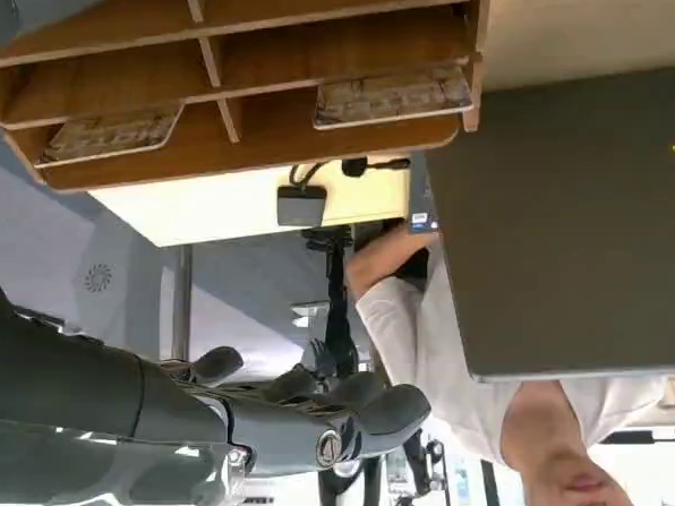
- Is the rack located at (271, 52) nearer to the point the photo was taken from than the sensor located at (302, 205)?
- yes
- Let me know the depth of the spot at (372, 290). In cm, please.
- Its depth is about 97.5 cm.
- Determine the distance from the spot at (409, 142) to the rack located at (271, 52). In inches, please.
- Just about 2.7 in.
